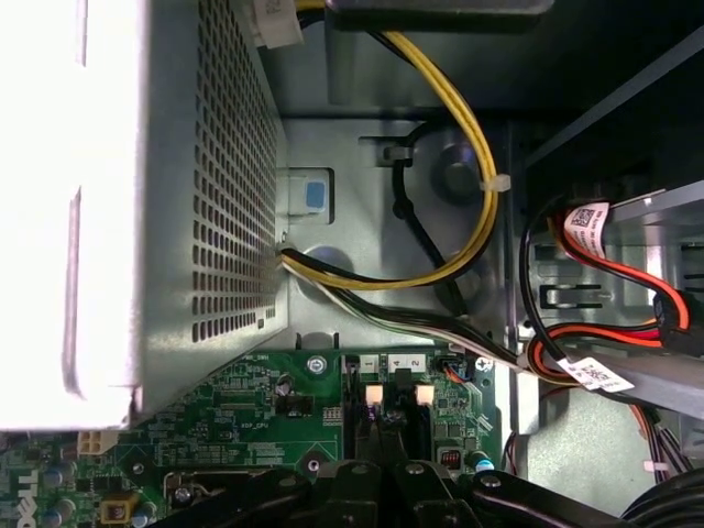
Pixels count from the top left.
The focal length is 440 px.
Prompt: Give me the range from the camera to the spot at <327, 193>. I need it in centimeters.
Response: 20.7 cm or so.

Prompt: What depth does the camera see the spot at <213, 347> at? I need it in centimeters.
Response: The depth is 8.1 cm.

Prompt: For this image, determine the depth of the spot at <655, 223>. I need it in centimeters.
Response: The depth is 14.2 cm.

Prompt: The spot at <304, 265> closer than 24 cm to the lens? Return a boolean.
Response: true

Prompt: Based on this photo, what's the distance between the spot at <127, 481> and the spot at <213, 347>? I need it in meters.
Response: Somewhere around 0.147 m.

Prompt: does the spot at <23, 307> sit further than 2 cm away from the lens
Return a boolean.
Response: true

